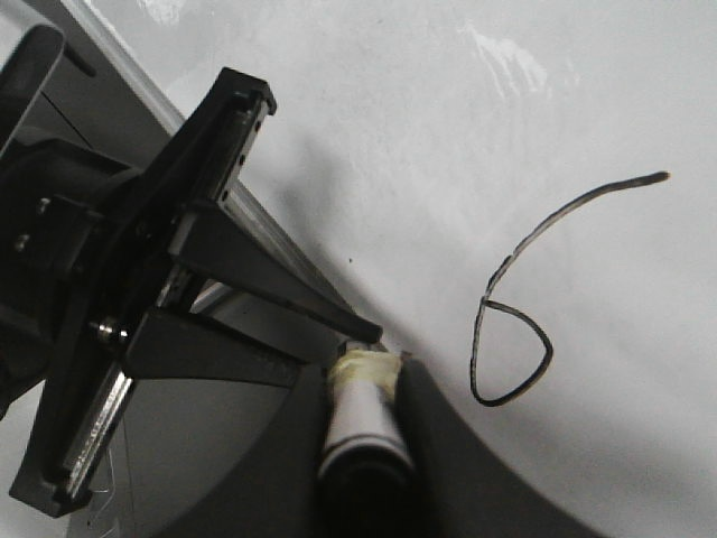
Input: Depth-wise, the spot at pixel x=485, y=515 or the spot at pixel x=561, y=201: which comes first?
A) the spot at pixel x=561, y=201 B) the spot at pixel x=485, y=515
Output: B)
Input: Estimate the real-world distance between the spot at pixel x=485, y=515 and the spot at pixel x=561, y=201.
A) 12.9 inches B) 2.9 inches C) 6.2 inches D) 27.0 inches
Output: C)
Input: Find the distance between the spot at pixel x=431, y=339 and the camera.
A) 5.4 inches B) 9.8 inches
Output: B)
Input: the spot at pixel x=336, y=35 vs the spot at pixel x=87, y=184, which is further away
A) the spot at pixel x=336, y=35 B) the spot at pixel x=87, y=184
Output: A)
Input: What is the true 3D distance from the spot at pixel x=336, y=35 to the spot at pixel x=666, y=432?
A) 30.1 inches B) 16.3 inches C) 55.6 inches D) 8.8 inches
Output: D)
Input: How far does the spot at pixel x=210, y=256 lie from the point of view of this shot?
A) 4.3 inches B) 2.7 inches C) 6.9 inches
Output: C)
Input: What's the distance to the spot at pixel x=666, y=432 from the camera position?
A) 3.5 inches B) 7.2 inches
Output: B)
